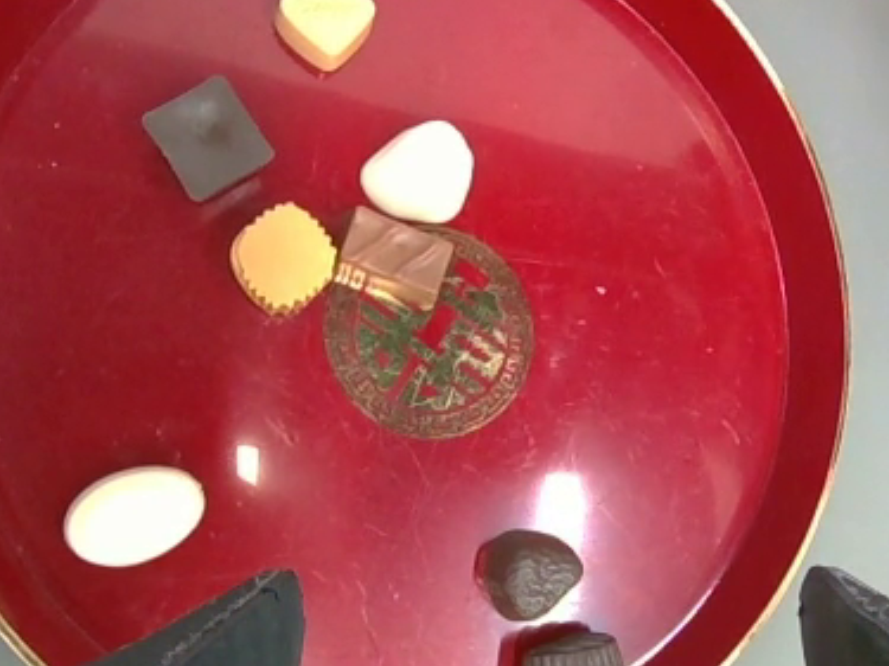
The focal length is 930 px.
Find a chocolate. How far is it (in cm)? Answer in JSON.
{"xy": [392, 259], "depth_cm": 28.6}
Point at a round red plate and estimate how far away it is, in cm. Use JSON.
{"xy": [638, 394], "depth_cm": 33.3}
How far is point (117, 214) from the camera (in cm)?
27.1
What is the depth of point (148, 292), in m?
0.274
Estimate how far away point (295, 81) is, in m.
0.289
